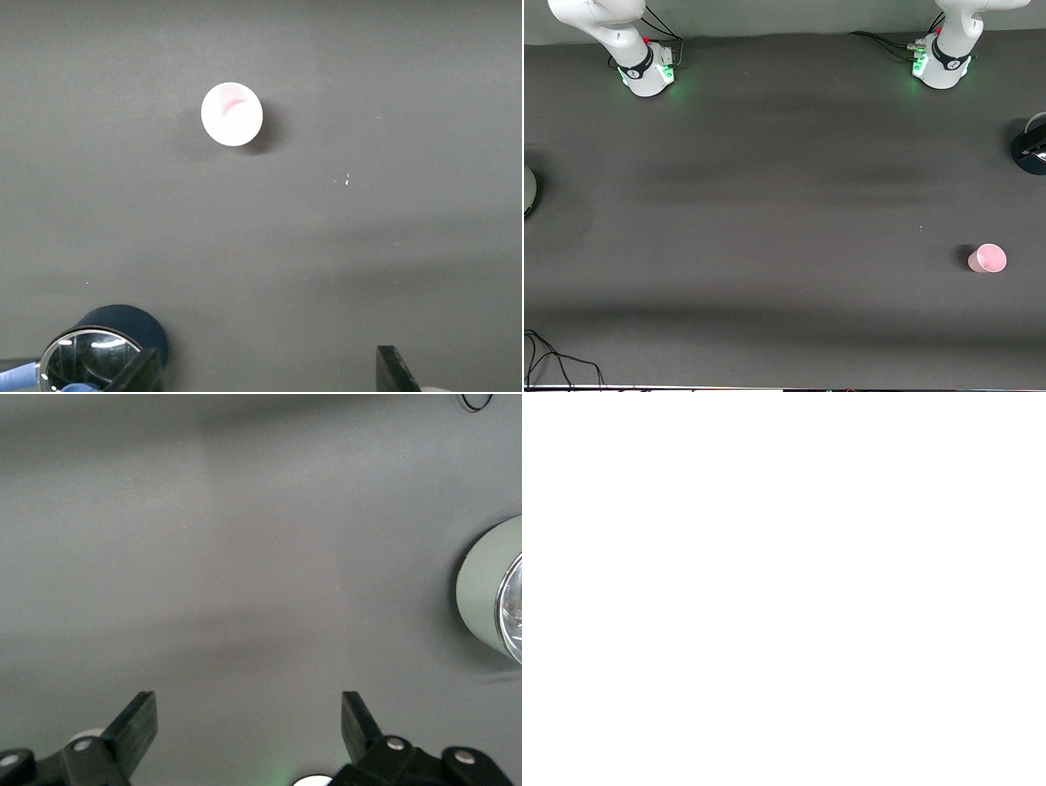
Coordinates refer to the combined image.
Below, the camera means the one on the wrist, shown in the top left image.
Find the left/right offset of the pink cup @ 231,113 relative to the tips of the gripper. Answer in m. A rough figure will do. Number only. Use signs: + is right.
-0.07
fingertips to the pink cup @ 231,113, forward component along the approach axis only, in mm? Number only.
356
